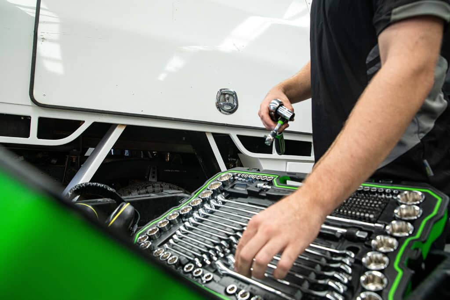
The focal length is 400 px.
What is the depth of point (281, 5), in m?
2.11
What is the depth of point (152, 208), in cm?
140.1
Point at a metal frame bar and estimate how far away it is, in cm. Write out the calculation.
Position in the image: (96, 156)
Opposite edges: (65, 194), (122, 125)
Size in pixels = √((122 − 65)² + (194 − 125)²) = 89 px
Actual size ≈ 36.0 cm
Depth = focal length × actual size ÷ size in pixels = 400 × 36.0 ÷ 89 = 161.8 cm
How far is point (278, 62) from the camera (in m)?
2.08
